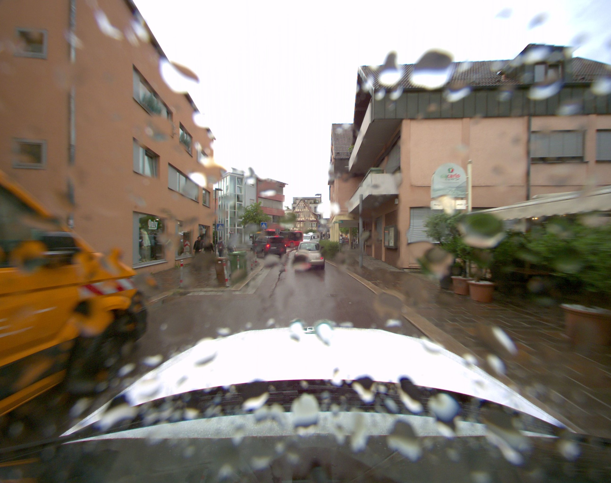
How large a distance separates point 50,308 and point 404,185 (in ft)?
38.3

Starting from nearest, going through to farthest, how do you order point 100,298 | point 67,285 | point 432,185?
point 67,285, point 100,298, point 432,185

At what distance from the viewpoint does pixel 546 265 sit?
361 cm

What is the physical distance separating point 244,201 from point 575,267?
4093cm

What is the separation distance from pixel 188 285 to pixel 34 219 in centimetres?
634

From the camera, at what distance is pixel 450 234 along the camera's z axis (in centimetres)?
675

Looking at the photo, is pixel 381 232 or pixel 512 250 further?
pixel 381 232

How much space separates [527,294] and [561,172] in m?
8.46

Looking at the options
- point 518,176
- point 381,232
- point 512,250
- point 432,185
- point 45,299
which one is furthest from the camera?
point 381,232

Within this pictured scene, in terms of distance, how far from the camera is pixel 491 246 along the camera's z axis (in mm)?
5439

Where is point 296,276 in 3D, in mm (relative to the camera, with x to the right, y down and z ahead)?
(-570, 1571, 9872)

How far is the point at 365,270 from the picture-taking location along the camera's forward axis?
11.0 meters

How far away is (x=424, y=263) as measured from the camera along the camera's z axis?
35.9 ft

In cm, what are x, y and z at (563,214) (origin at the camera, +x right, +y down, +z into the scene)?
(429, -43, 387)

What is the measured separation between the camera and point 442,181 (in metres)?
7.50

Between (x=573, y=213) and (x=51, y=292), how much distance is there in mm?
6505

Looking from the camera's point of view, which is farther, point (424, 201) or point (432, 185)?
point (424, 201)

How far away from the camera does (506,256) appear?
16.8 feet

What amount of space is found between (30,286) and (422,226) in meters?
8.12

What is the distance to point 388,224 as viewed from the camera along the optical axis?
1326 centimetres

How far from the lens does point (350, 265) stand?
1275 cm

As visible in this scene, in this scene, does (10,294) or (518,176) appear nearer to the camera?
(10,294)

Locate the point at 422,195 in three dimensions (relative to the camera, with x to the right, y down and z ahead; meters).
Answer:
(5.37, -2.09, 10.90)
